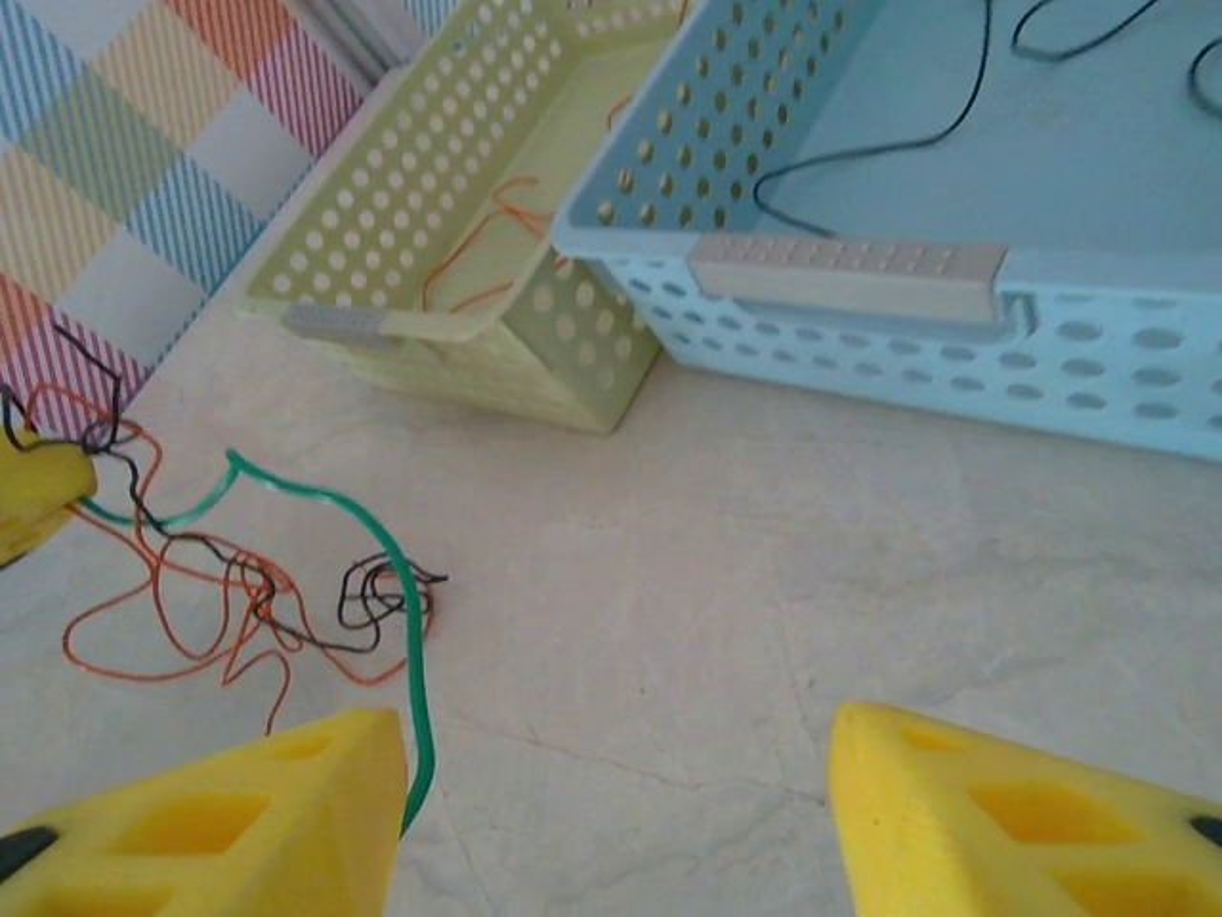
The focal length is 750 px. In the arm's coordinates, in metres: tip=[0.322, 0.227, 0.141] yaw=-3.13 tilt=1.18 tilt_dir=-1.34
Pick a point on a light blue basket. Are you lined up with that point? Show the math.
Light blue basket: pixel (1079, 325)
Where the gripper would land, going straight down: (865, 888)
Offset right in the picture: about 0.084 m
Offset up in the picture: about 0.095 m
Picture right, in the arm's axes = (cos(yaw), sin(yaw)) = (cos(-3.13), sin(-3.13)) = (-1.000, -0.012)
Picture up, in the arm's axes = (-sin(yaw), cos(yaw)) = (0.012, -1.000)
Move = offset right * picture right + offset up * picture up = 0.084 * (-1.000, -0.012) + 0.095 * (0.012, -1.000) = (-0.083, -0.096) m
Goal = tip + move = (0.322, 0.227) + (-0.083, -0.096) = (0.239, 0.131) m
Distance to move = sqrt((-0.083)^2 + (-0.096)^2) = 0.127 m
Lined up (within 0.02 m)? 0.127 >= 0.02, so no
